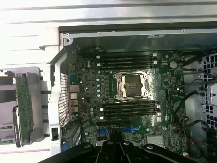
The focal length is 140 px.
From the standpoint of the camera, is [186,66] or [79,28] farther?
[186,66]

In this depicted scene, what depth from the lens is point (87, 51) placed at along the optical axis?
0.33 metres

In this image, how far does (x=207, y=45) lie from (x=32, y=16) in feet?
1.53

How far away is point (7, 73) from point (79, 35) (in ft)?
0.53

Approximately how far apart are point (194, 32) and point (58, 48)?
22.2 centimetres

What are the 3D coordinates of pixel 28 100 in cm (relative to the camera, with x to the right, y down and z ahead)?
(-20.2, 4.8, 33.7)

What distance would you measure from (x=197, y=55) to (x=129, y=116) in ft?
0.84

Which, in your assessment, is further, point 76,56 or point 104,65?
point 104,65

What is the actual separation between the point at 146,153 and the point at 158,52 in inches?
12.63

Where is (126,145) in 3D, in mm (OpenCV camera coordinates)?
(14, 50, 105)

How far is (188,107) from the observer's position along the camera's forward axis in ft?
1.21

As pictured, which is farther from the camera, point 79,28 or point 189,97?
point 189,97

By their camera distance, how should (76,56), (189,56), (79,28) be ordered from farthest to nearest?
(189,56), (76,56), (79,28)

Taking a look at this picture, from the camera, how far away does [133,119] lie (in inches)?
14.12

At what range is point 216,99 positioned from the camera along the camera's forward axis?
32.6 centimetres

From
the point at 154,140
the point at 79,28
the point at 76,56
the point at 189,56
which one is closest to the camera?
the point at 79,28

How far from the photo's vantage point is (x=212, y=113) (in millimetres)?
341

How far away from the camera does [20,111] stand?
0.962ft

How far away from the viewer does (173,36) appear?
23.2cm

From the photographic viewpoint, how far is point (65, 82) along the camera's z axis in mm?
310

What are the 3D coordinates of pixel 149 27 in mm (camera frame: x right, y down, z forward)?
(65, -87, 215)

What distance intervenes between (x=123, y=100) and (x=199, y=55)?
0.25m

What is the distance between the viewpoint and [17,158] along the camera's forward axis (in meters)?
0.36
